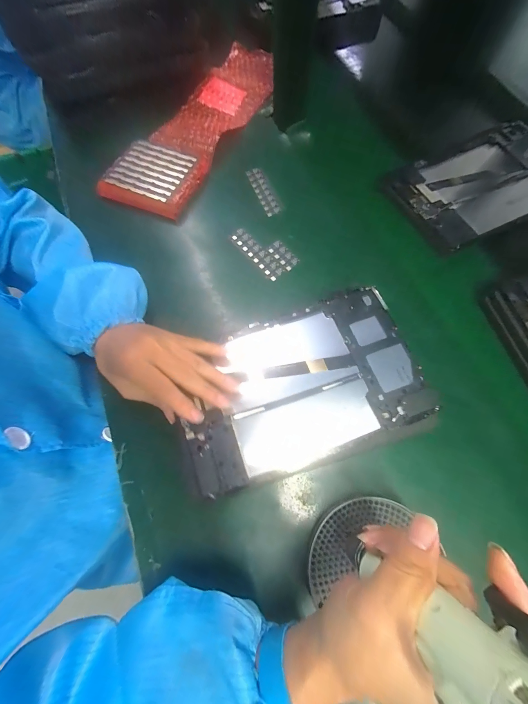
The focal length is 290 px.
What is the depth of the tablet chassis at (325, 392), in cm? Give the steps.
Endpoints: (185, 446), (419, 367)
Real size ≈ 24.7 cm
Apparent size = √((419 - 185)² + (446 - 367)²) = 247 px
Depth = focal length · real size / apparent size = 290 · 24.7 / 247 = 29.0 cm
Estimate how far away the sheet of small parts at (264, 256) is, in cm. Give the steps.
Endpoints: (239, 228), (284, 273)
Real size ≈ 8.3 cm
Apparent size = √((284 - 239)² + (273 - 228)²) = 64 px
Depth = focal length · real size / apparent size = 290 · 8.3 / 64 = 37.6 cm
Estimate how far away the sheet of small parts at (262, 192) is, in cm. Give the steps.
Endpoints: (252, 168), (277, 215)
Real size ≈ 7.7 cm
Apparent size = √((277 - 252)² + (215 - 168)²) = 53 px
Depth = focal length · real size / apparent size = 290 · 7.7 / 53 = 42.1 cm
